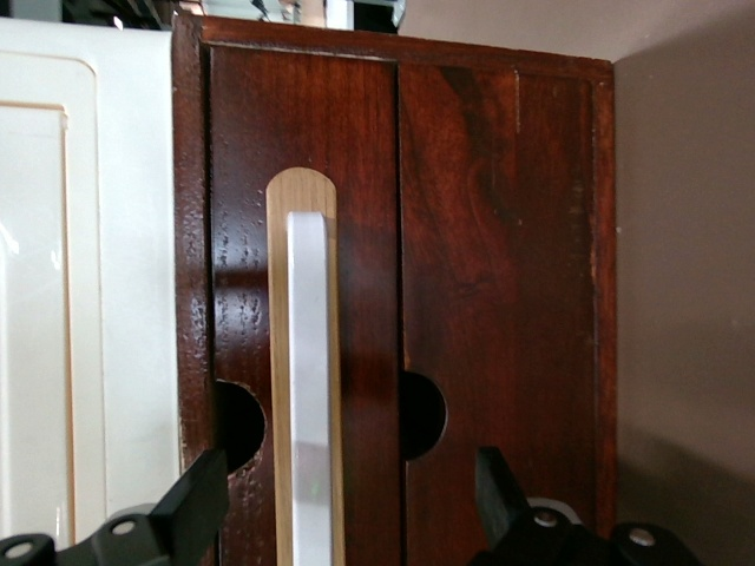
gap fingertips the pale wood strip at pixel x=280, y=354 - 0.05 metres.
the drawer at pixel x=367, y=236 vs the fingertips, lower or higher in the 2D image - Higher.
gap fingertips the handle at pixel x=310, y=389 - 0.02 metres.
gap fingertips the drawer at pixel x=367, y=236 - 0.08 metres.
